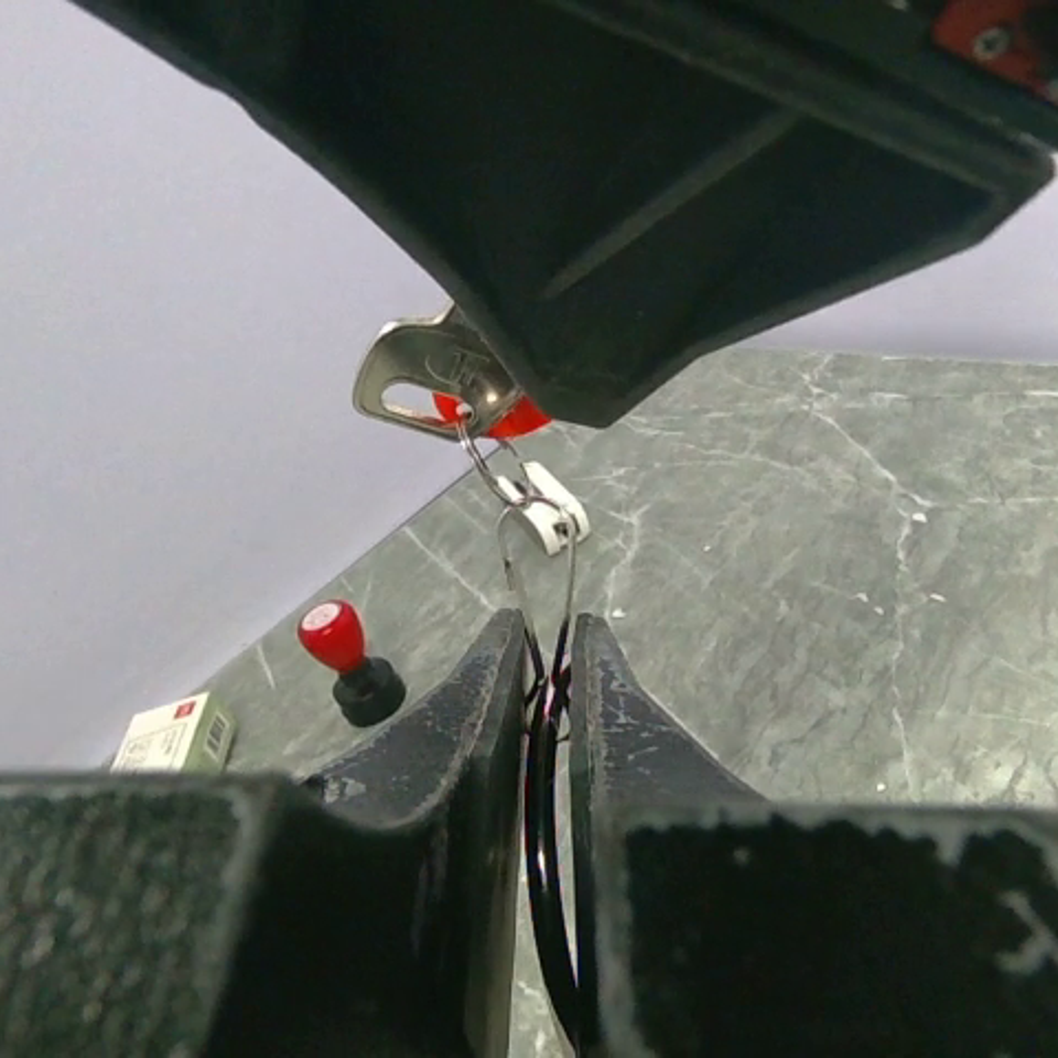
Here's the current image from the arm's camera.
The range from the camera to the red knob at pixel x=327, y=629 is 496 mm.
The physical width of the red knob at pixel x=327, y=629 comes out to 43 mm.
